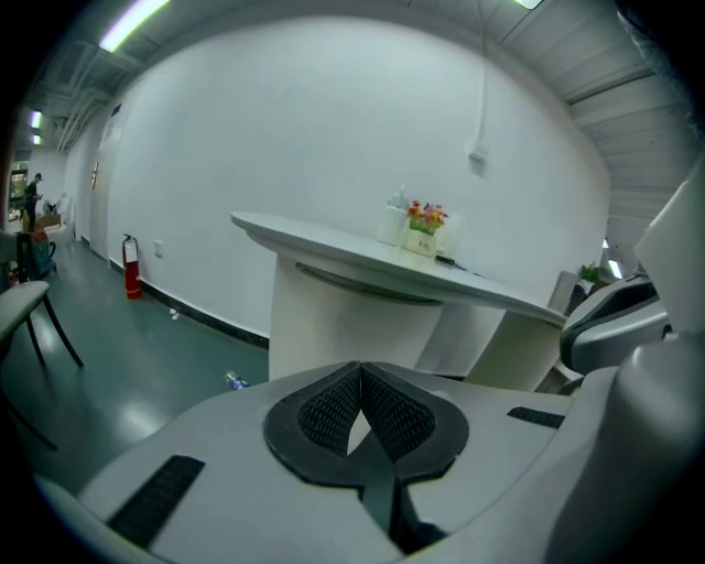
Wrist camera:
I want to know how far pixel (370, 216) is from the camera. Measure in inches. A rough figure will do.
Somewhere near 27 in.
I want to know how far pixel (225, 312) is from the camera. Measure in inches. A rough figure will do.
Somewhere near 32 in.
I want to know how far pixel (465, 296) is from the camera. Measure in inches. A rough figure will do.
Somewhere near 6 in.
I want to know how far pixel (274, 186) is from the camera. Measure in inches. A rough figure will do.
Somewhere near 25 in.
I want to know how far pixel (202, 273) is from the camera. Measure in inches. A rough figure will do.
Somewhere near 30 in.
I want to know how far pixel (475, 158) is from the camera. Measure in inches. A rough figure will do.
Somewhere near 23 in.
